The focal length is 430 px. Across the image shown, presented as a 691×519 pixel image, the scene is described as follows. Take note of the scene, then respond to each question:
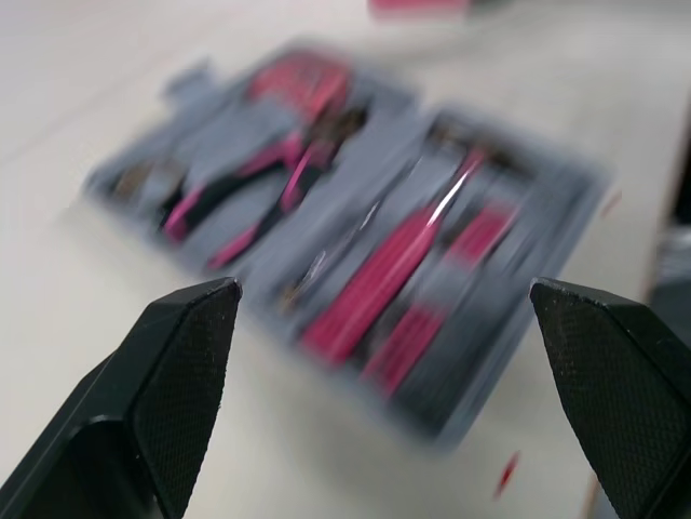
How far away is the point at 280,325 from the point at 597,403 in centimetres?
14.4

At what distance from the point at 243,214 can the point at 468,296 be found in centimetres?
13.1

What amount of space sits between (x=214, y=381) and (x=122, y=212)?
192 mm

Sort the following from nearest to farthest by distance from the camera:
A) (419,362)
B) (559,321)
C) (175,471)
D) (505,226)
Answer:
(175,471) < (559,321) < (419,362) < (505,226)

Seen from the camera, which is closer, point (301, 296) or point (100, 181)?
point (301, 296)

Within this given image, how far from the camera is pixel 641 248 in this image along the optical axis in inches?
9.76

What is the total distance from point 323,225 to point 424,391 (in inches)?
3.92

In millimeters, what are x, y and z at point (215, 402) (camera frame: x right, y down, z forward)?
(-26, 28, 83)

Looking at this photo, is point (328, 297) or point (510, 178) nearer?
point (328, 297)

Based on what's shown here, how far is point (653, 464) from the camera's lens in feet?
0.200

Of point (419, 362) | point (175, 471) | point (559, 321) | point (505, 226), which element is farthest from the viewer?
point (505, 226)

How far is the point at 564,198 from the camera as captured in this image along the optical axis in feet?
0.841

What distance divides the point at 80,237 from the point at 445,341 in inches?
8.28

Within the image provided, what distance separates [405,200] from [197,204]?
0.119 m

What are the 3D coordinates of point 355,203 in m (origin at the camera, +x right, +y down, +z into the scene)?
(0.005, -0.031, 0.243)

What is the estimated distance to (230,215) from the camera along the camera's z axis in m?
0.243

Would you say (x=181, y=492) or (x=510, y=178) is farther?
(x=510, y=178)

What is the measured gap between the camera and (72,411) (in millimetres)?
56

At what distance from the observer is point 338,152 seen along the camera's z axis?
0.266 metres

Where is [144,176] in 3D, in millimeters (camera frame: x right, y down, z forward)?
(-124, -50, 260)

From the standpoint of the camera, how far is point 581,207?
0.804 feet

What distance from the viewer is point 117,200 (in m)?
0.246

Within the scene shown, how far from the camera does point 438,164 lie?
0.263m
